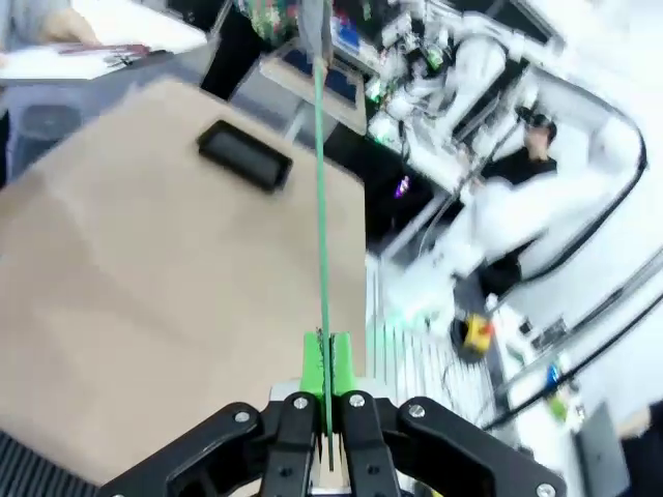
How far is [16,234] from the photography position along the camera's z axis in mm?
343

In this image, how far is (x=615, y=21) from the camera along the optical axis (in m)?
2.75

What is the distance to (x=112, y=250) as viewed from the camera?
0.42m

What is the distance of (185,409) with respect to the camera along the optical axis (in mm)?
352

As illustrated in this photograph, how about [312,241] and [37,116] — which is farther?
[37,116]

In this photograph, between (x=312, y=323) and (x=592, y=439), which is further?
(x=592, y=439)

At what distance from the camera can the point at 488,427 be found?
653 mm

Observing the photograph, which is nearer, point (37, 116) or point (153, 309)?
point (153, 309)

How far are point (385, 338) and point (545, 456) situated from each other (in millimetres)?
580

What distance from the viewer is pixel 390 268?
41.18 inches

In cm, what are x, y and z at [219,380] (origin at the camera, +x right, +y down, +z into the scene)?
(-12.8, 14.5, 40.1)

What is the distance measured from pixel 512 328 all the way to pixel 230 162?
1.04 m

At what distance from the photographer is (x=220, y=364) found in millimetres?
415

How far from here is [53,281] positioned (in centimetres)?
34.6

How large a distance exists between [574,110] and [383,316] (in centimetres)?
66.8

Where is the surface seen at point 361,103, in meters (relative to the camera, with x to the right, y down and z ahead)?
(0.180, -0.894, 2.093)

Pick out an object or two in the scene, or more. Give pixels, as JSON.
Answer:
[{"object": "PCB", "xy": [319, 186]}]

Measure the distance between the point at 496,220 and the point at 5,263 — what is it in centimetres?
83.0
